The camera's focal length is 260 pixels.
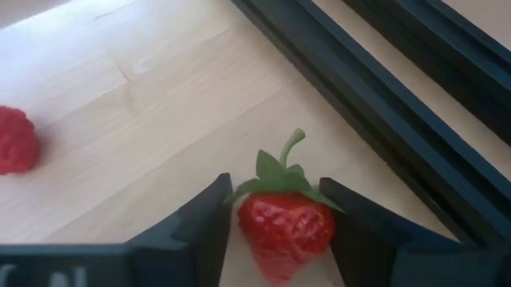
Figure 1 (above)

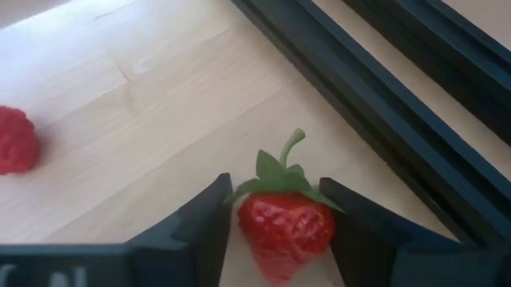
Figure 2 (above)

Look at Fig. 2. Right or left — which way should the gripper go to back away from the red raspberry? right
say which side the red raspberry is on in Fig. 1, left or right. left
